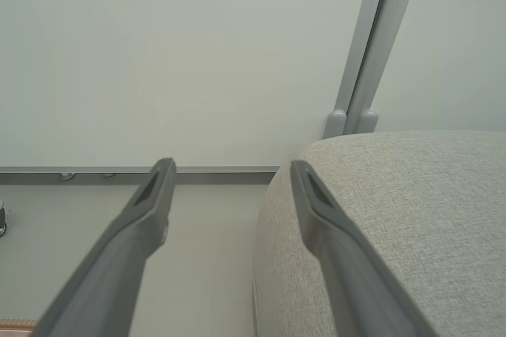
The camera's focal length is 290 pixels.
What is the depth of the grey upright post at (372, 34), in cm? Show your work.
Physical size: about 8.2 cm
Opposite edges: (354, 29), (395, 41)
Size in the image = sqrt((395 - 354)^2 + (41 - 29)^2) = 43 px
Depth = focal length * physical size / size in the image = 290 * 8.2 / 43 = 55.3 cm
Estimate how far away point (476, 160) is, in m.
0.286
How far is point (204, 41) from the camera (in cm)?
52.9
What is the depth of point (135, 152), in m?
0.672
